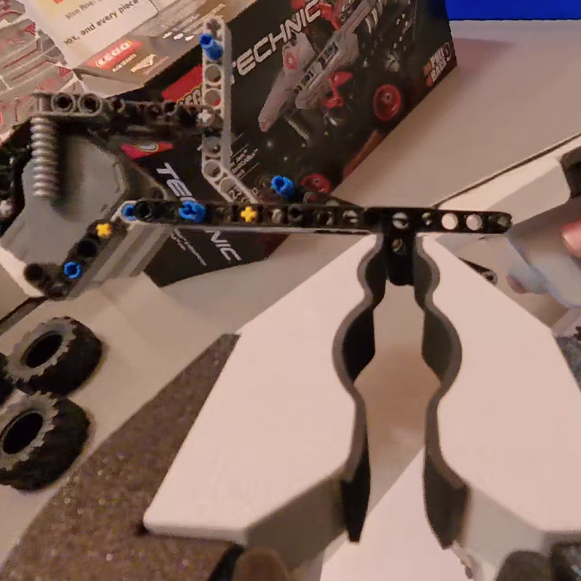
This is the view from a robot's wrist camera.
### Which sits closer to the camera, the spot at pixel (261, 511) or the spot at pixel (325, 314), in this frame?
The spot at pixel (261, 511).

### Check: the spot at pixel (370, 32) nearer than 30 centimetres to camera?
No.

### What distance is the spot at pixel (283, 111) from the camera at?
35.0 centimetres.

